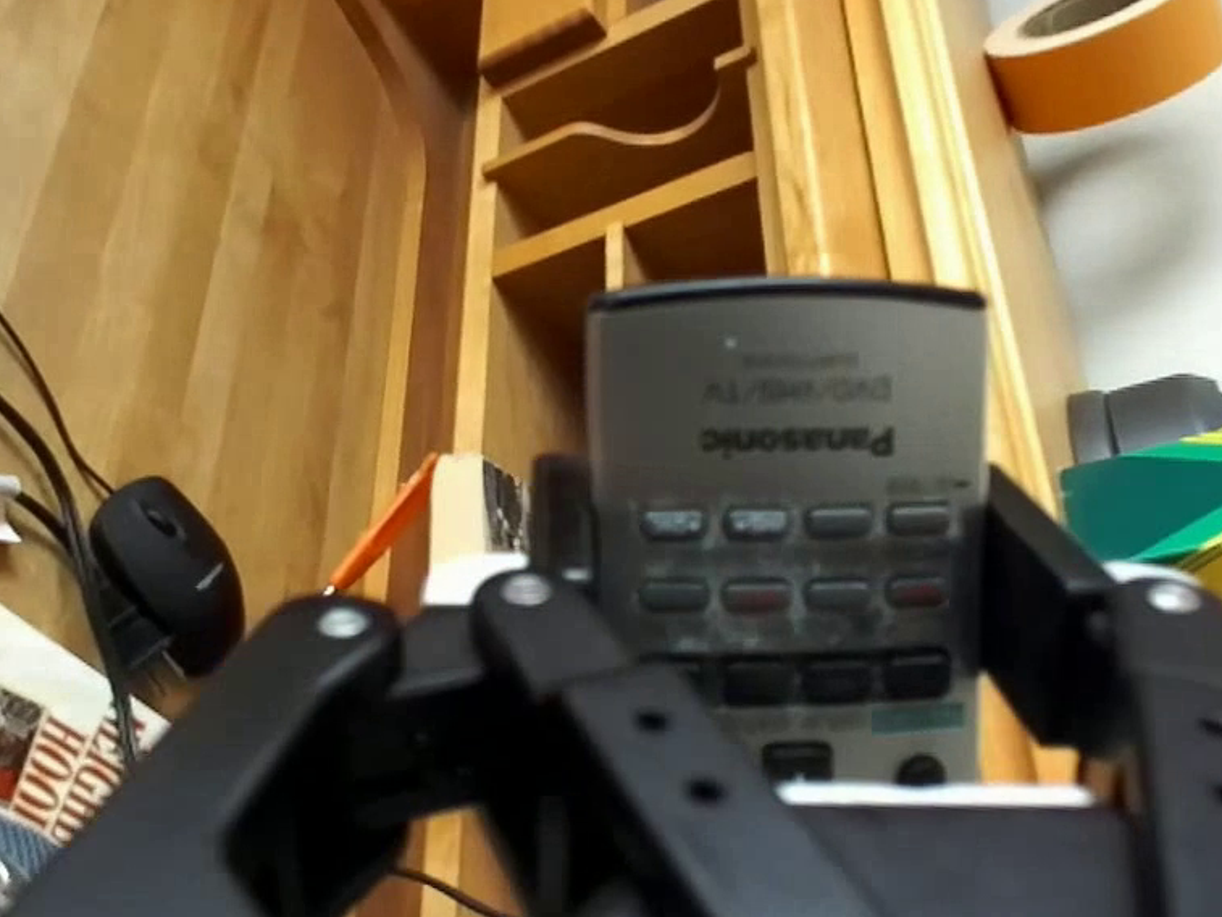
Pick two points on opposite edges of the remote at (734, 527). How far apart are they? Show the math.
Real size: about 4.7 cm
Endpoints: (594, 523), (976, 534)
Size in the image = sqrt((976 - 594)^2 + (534 - 523)^2) = 382 px
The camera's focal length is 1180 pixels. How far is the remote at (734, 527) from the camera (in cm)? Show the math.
Distance from the camera = focal length * real size / size in the image = 1180 * 4.7 / 382 = 14.5 cm
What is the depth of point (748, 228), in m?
0.599
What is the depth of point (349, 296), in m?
0.812
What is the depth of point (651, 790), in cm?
8.7
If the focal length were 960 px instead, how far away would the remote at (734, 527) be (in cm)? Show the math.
Distance from the camera = focal length * real size / size in the image = 960 * 4.7 / 382 = 11.8 cm
